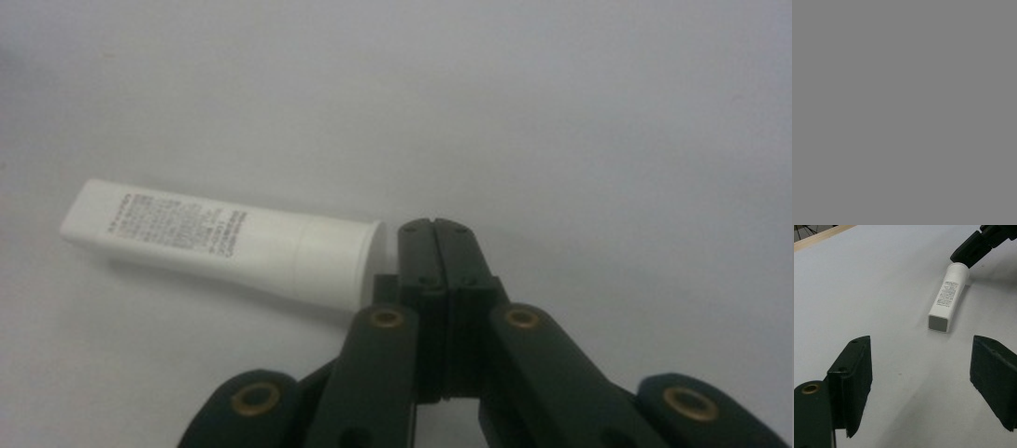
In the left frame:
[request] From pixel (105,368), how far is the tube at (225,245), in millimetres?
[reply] 54 mm
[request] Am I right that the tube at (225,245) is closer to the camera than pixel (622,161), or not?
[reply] yes
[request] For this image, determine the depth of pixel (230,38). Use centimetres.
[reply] 16.5 cm
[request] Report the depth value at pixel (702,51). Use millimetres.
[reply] 153 mm
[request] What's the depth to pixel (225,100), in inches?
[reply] 6.0 in
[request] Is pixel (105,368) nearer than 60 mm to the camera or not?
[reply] no
